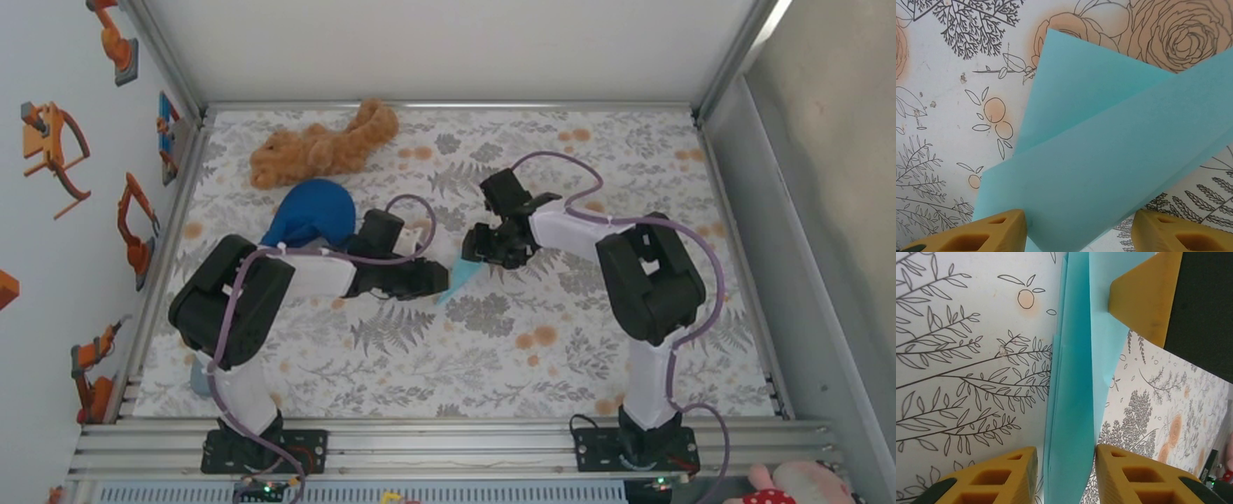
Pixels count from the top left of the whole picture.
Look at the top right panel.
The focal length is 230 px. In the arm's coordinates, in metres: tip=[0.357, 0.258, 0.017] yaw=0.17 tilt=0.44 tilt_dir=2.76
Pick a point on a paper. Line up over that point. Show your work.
Paper: pixel (1115, 173)
Going straight down, the gripper lands at: (1082, 220)
Error right in the picture ≈ 0.014 m
Error up in the picture ≈ 0.024 m
Picture right, in the arm's axes = (cos(yaw), sin(yaw)) = (cos(0.17), sin(0.17)) = (0.986, 0.169)
Picture up, in the arm's axes = (-sin(yaw), cos(yaw)) = (-0.169, 0.986)
Move = error right * picture right + error up * picture up = 0.014 * (0.986, 0.169) + 0.024 * (-0.169, 0.986) = (0.010, 0.026) m
New position = tip + move = (0.357, 0.258) + (0.010, 0.026) = (0.367, 0.284) m
Length of the move = sqrt(0.010^2 + 0.026^2) = 0.028 m
Lined up already (within 0.02 m)? 0.028 >= 0.02, so no
